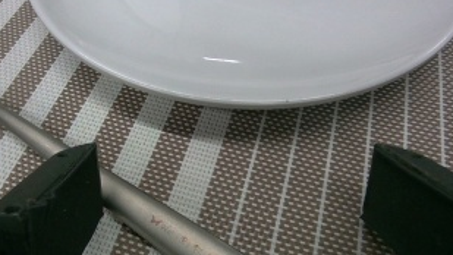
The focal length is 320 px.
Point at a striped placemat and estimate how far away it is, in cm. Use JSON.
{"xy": [260, 172], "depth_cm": 11.0}
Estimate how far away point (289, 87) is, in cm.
10.7
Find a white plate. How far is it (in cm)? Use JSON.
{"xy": [233, 34], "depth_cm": 13.5}
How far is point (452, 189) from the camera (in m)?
0.062
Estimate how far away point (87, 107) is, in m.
0.124
